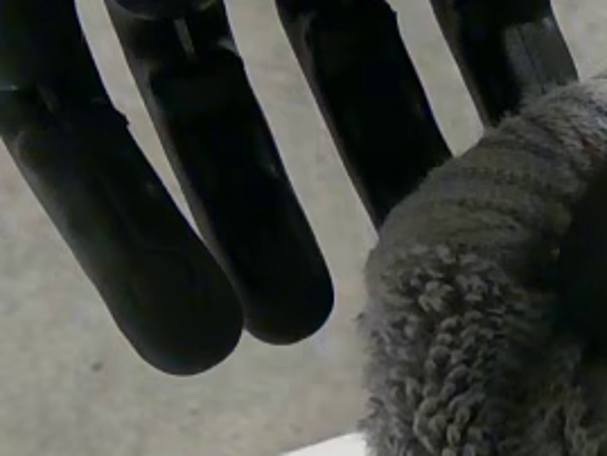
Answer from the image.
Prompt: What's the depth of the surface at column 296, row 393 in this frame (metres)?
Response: 0.659 m

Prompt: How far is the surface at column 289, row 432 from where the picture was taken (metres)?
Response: 0.657 m

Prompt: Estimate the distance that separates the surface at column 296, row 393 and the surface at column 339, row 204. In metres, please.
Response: 0.145 m

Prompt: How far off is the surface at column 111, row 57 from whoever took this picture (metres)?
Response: 0.638 m

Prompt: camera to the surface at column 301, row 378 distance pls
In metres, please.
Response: 0.660 m

